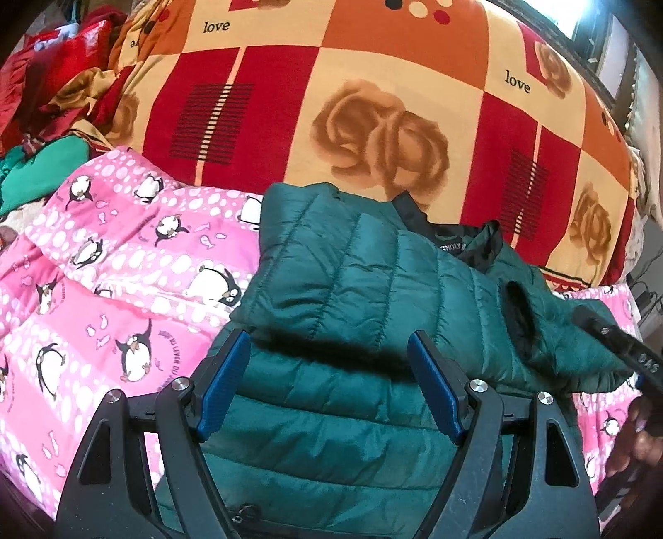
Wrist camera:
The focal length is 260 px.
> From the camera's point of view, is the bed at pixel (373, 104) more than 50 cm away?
No.
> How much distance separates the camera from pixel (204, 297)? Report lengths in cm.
About 20.9 cm.
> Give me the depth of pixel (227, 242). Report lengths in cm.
About 26.5 cm.
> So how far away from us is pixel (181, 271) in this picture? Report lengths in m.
About 0.217 m.
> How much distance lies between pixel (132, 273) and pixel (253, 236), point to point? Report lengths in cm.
About 14.6 cm.
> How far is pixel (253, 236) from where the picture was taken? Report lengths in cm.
About 28.9 cm.
